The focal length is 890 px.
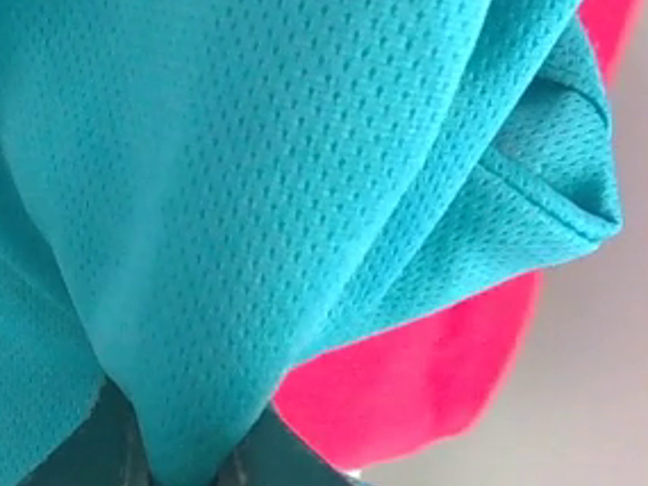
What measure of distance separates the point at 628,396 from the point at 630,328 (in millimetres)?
32

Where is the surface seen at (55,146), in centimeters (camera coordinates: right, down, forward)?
(-3.8, -1.4, 12.1)

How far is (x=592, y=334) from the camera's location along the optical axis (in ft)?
1.447

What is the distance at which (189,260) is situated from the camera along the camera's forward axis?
99mm

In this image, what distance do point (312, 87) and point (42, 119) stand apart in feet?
0.149

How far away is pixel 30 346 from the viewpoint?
0.139 meters

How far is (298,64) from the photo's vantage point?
0.097 metres

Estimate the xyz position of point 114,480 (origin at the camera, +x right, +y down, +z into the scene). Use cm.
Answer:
(-2.1, 2.4, 8.7)

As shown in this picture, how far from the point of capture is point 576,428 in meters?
0.447

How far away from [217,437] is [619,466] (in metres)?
0.379

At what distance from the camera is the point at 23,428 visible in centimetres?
14.1

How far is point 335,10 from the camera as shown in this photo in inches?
3.79

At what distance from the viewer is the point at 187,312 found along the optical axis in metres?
0.100
